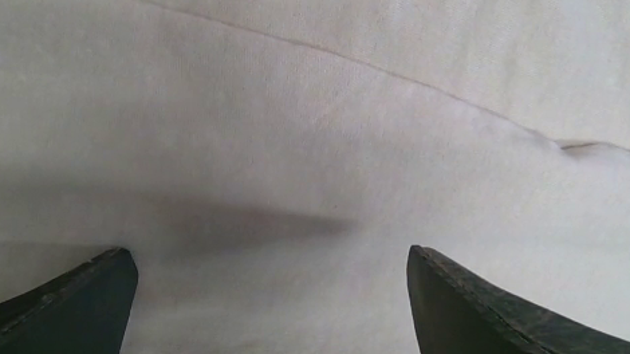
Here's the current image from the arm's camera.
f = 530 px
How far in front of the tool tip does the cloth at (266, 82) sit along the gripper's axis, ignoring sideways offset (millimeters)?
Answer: Something like 39mm.
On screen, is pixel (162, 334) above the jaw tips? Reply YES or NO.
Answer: NO.
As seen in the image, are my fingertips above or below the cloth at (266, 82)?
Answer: In the image, the fingertips are below the cloth at (266, 82).
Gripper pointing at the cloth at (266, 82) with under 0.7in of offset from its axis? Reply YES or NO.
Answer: NO
